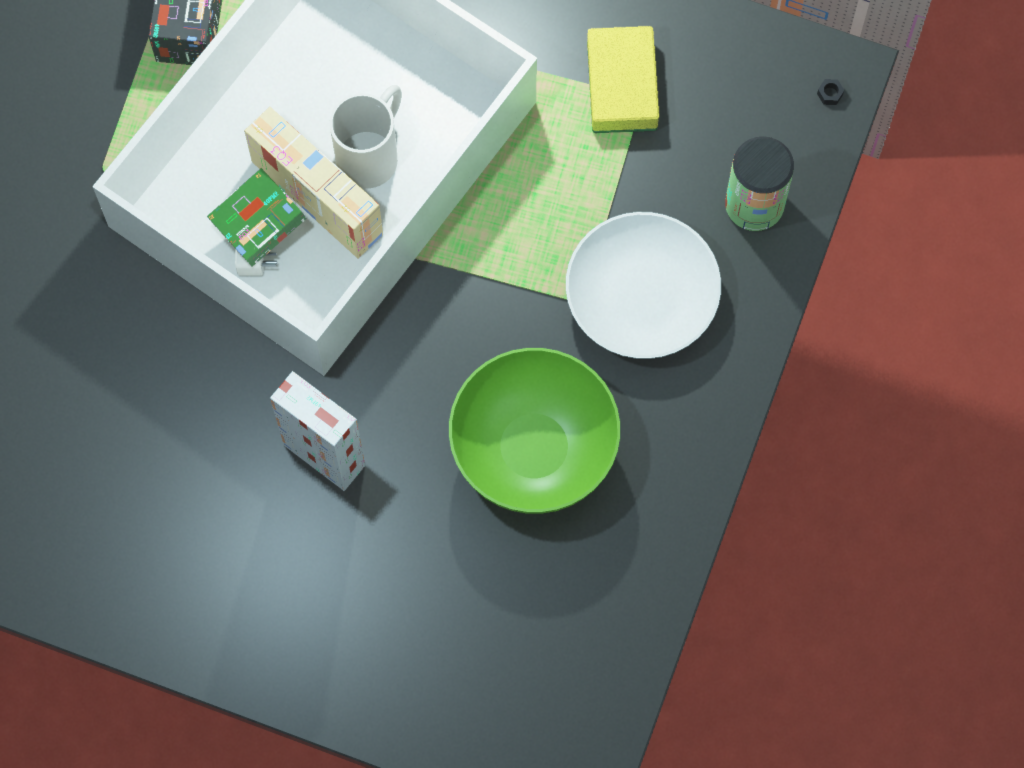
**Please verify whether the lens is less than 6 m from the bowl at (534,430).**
Yes

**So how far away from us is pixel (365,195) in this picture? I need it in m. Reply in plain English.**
About 2.96 m from the camera.

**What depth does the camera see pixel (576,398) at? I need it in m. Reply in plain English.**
Close to 2.97 m.

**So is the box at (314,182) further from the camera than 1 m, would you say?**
Yes

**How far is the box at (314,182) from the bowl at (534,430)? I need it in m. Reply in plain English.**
Just about 0.36 m.

